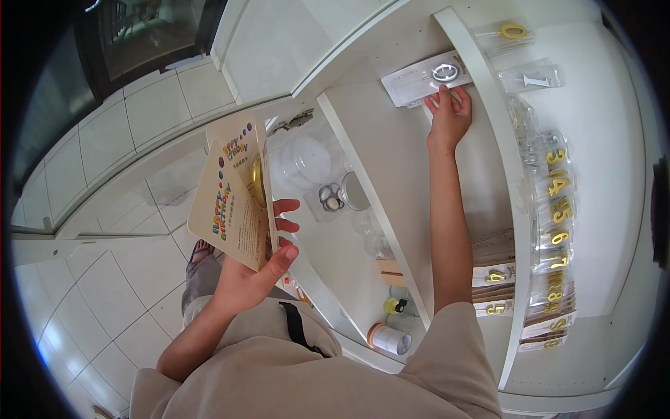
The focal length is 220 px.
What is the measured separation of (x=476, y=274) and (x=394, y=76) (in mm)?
407

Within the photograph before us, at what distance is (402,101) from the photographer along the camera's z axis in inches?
12.95

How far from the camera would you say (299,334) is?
28.5 centimetres

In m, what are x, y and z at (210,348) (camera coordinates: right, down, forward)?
(-0.154, 0.160, 0.182)

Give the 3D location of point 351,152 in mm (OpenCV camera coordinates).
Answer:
(14, -78, 272)

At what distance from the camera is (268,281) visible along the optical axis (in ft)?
0.57

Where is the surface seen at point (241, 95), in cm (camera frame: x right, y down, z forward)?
(-62.2, -74.1, 110.3)

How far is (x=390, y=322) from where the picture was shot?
2.459ft

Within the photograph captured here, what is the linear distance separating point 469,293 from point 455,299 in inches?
0.99

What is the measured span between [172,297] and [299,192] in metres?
0.97

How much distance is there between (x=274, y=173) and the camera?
532mm

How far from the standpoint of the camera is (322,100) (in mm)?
256

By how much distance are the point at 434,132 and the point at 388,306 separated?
0.66 meters

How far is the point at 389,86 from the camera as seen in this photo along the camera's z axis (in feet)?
1.03

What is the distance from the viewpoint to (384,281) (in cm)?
74.7

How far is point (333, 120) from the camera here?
0.868 feet
